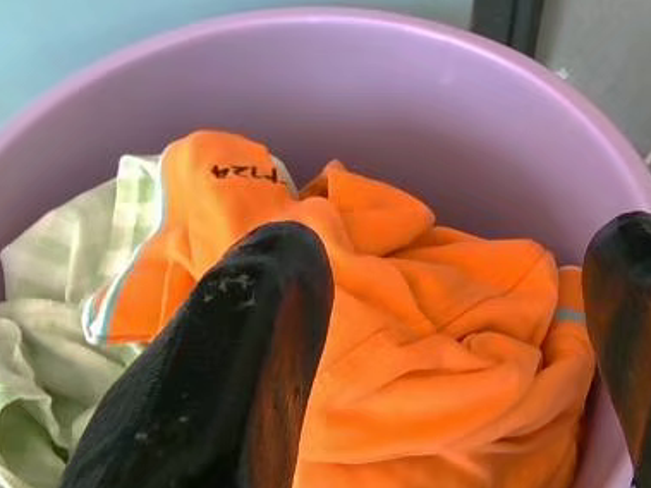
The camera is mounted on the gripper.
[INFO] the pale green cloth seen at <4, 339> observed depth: 31.0 centimetres
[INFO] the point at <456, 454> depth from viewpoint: 25.4 centimetres
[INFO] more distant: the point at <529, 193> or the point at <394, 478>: the point at <529, 193>
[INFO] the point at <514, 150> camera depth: 37.2 centimetres
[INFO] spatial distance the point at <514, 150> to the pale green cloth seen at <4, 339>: 26.0 centimetres
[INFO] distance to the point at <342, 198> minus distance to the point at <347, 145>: -13.2 centimetres
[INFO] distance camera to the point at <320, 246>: 10.6 centimetres
